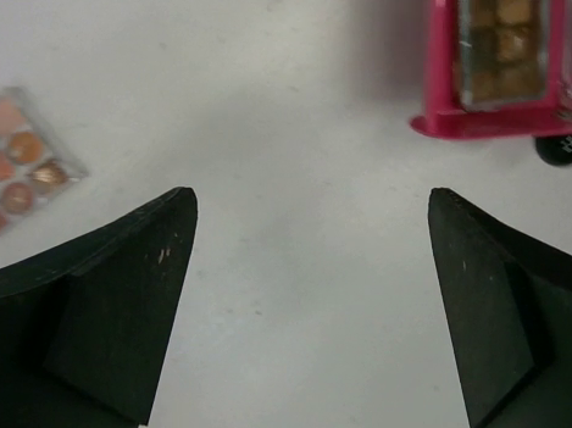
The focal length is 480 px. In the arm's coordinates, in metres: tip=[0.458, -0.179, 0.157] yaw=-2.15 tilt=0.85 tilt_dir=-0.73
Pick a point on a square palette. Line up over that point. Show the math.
Square palette: at (1, 166)
Where the gripper would land: (280, 159)
Gap right in the image: about -0.161 m
Gap up in the image: about 0.000 m
Image right, in the arm's axes = (cos(yaw), sin(yaw)) = (cos(-2.15), sin(-2.15)) = (-0.547, -0.837)
Image up, in the arm's axes = (-sin(yaw), cos(yaw)) = (0.837, -0.547)
Move = gap right * image right + gap up * image up = -0.161 * (-0.547, -0.837) + 0.000 * (0.837, -0.547) = (0.088, 0.135) m
New position = tip + move = (0.458, -0.179) + (0.088, 0.135) = (0.546, -0.044) m
Distance to move = sqrt(0.088^2 + 0.135^2) = 0.161 m
Already lined up (within 0.02 m)? 0.161 >= 0.02, so no
